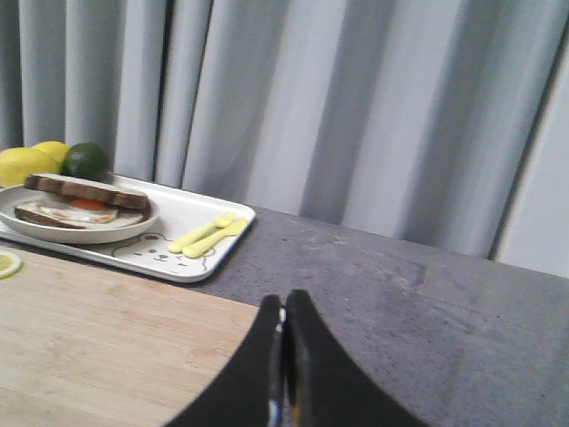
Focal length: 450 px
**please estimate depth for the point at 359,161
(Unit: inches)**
30.8 inches.

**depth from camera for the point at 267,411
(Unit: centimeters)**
6.6 centimeters.

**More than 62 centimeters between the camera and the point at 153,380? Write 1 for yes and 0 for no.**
0

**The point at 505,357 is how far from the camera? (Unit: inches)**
19.2 inches.

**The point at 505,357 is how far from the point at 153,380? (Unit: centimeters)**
36.6 centimeters.

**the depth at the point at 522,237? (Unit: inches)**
28.4 inches.

